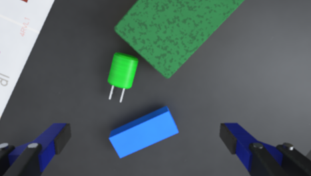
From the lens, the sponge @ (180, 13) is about 20.7 centimeters away.
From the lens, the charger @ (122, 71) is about 23.6 centimeters away.
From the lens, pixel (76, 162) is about 28.5 centimeters away.
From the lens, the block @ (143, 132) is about 25.8 centimeters away.
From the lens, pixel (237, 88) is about 27.1 centimeters away.
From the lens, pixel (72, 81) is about 25.7 centimeters away.
